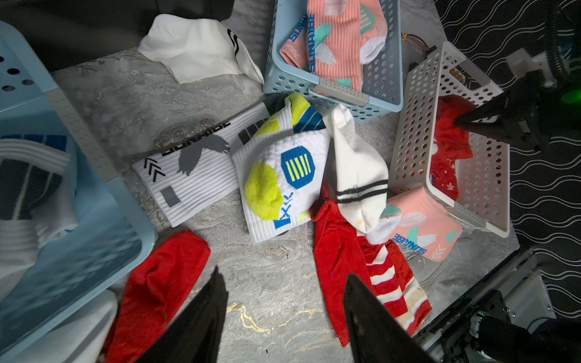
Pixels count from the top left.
Measured horizontally, which side edge of the photo is a shorter distance from the blue basket at 81,262: left or right?
left
Which side of the frame, right or left, would you cut away to lose the salmon sock at 333,23 while keeping the white sock at 198,48?
right
If a sheet slid horizontally across the camera's lens and covered the white sock at 198,48 before the salmon sock at 333,23, which side did it come in from, right or left?
left
